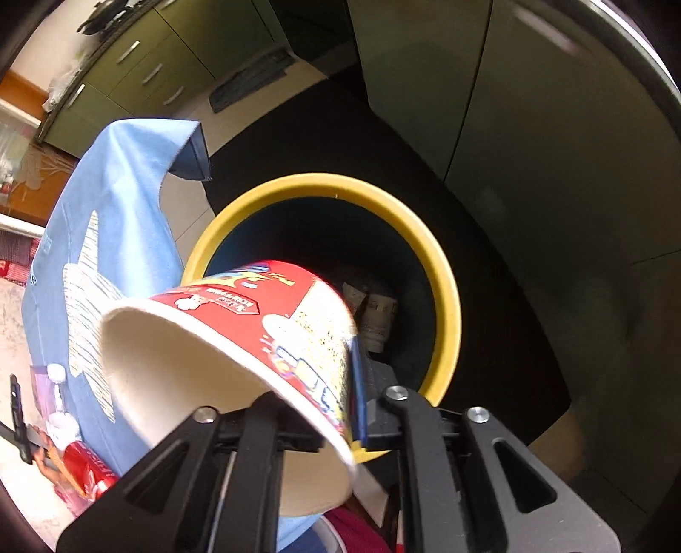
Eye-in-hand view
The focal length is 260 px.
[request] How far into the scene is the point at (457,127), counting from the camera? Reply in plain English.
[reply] The depth is 18.7 inches.
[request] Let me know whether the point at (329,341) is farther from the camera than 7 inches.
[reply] no
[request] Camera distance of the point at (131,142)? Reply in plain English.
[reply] Depth: 8.2 inches.
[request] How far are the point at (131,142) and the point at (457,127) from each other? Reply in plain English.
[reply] 24.0 inches
